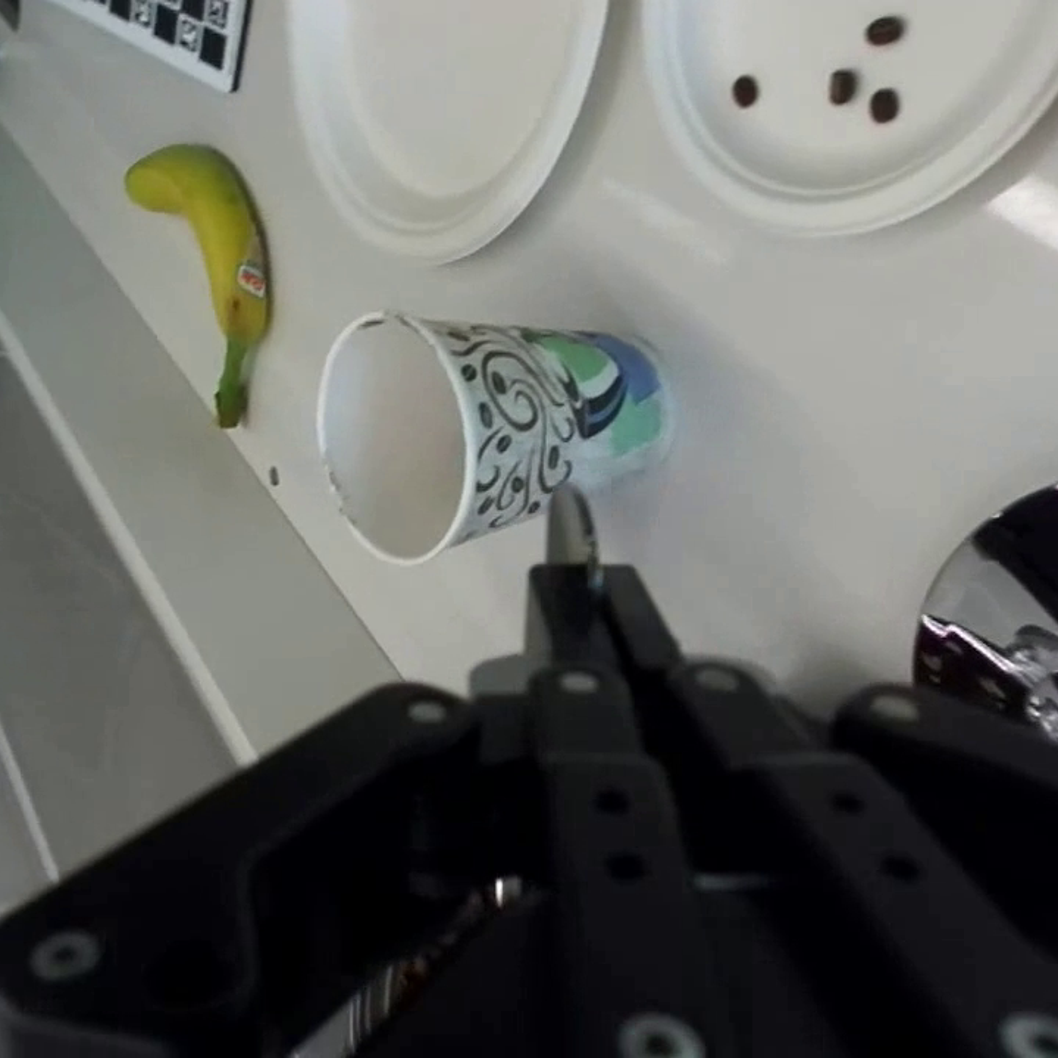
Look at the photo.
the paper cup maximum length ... 123 mm
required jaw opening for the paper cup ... 71 mm
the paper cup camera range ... 337 mm
